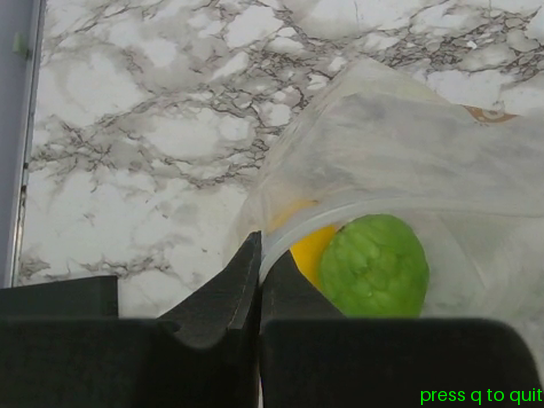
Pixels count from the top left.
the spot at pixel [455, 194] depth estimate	340 millimetres
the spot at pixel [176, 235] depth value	423 millimetres
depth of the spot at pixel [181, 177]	431 millimetres
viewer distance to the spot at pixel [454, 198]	340 millimetres
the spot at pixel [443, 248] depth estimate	341 millimetres
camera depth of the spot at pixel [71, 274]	458 millimetres
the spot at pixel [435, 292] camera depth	339 millimetres
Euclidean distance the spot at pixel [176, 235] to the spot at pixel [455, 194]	247 millimetres
